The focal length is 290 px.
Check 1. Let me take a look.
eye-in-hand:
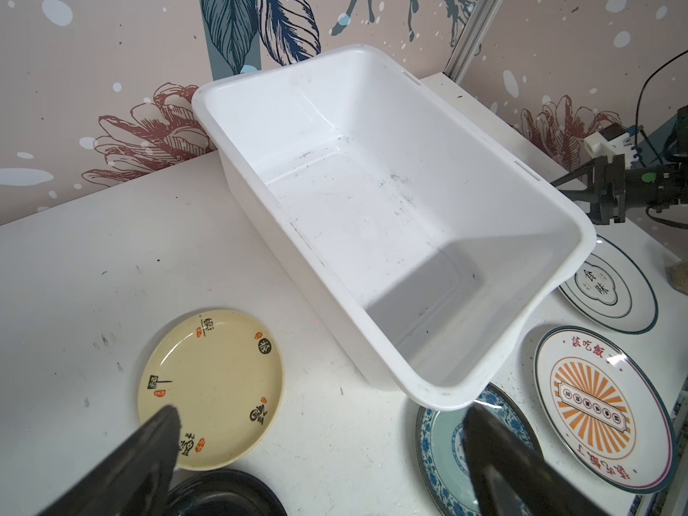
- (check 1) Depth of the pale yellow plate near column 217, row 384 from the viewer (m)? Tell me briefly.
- 0.321 metres from the camera.
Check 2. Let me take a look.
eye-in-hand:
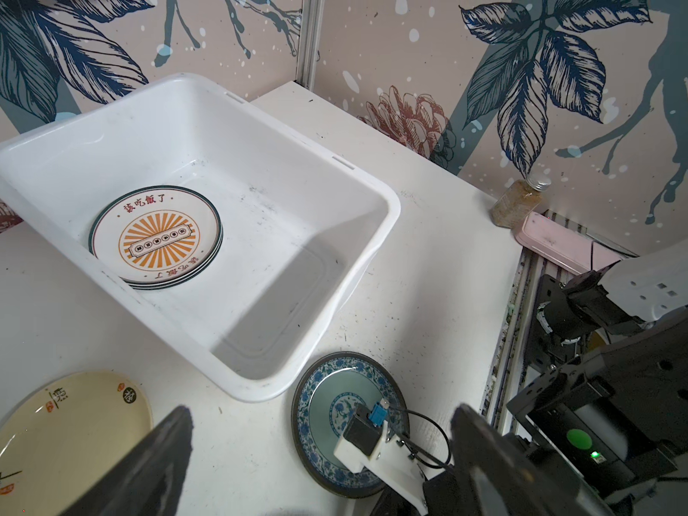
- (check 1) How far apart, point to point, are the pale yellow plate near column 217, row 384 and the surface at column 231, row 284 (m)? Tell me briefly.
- I get 0.117 metres.
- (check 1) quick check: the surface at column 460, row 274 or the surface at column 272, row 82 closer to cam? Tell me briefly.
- Going with the surface at column 272, row 82.
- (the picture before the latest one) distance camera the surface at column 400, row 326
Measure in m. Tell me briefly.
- 0.406 metres or so.
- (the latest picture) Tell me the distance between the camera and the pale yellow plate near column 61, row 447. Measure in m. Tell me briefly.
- About 0.290 metres from the camera.
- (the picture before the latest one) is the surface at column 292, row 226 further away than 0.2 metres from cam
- Yes
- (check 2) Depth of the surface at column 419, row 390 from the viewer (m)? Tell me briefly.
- I'd say 0.425 metres.
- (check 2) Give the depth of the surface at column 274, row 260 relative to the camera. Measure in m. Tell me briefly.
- Roughly 0.477 metres from the viewpoint.
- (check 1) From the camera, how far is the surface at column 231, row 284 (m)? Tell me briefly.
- The depth is 0.382 metres.
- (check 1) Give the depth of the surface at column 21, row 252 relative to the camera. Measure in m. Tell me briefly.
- Somewhere near 0.339 metres.
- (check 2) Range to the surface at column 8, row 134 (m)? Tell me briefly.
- Its depth is about 0.360 metres.
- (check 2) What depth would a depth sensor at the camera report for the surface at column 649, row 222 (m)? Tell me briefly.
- Roughly 0.652 metres.
